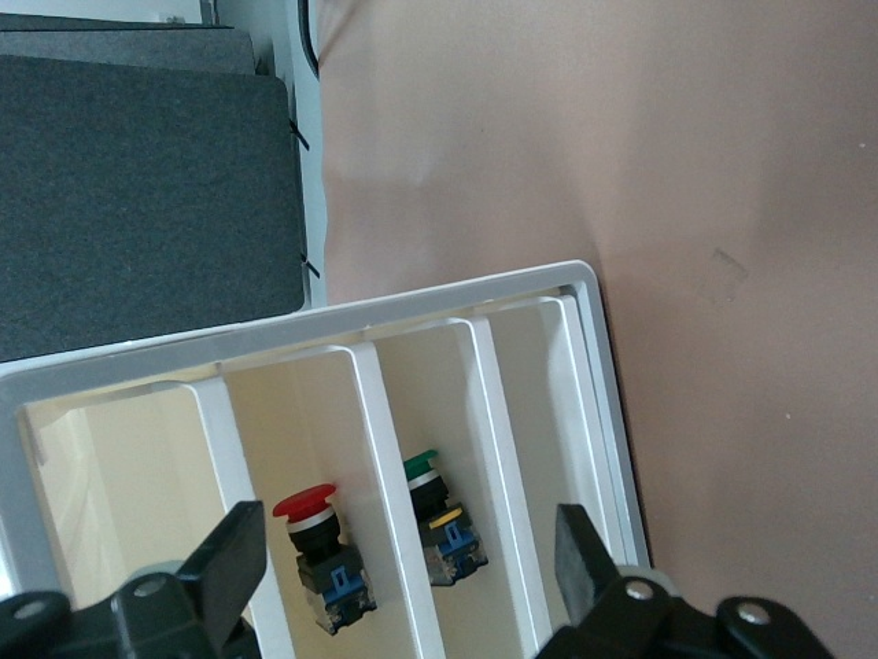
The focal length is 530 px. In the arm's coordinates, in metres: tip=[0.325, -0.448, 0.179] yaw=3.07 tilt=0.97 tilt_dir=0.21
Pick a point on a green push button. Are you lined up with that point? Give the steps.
Green push button: pixel (446, 530)
Spot straight below the gripper: (724, 386)
Gap right in the picture ≈ -0.099 m
Gap up in the picture ≈ -0.101 m
Picture right, in the arm's axes = (cos(yaw), sin(yaw)) = (cos(3.07), sin(3.07)) = (-0.997, 0.072)
Picture up, in the arm's axes = (-sin(yaw), cos(yaw)) = (-0.072, -0.997)
Move = gap right * picture right + gap up * picture up = -0.099 * (-0.997, 0.072) + (-0.101) * (-0.072, -0.997) = (0.106, 0.094) m
New position = tip + move = (0.325, -0.448) + (0.106, 0.094) = (0.431, -0.354) m
Length of the move = sqrt(0.106^2 + 0.094^2) = 0.142 m
Lined up (within 0.02 m)? 0.142 >= 0.02, so no
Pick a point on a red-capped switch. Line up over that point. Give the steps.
Red-capped switch: pixel (318, 541)
Spot straight below the gripper: (724, 386)
Gap right in the picture ≈ -0.133 m
Gap up in the picture ≈ -0.099 m
Picture right, in the arm's axes = (cos(yaw), sin(yaw)) = (cos(3.07), sin(3.07)) = (-0.997, 0.072)
Picture up, in the arm's axes = (-sin(yaw), cos(yaw)) = (-0.072, -0.997)
Move = gap right * picture right + gap up * picture up = -0.133 * (-0.997, 0.072) + (-0.099) * (-0.072, -0.997) = (0.140, 0.089) m
New position = tip + move = (0.325, -0.448) + (0.140, 0.089) = (0.465, -0.359) m
Length of the move = sqrt(0.140^2 + 0.089^2) = 0.166 m
Lined up before the move (within 0.02 m)? 0.166 >= 0.02, so no
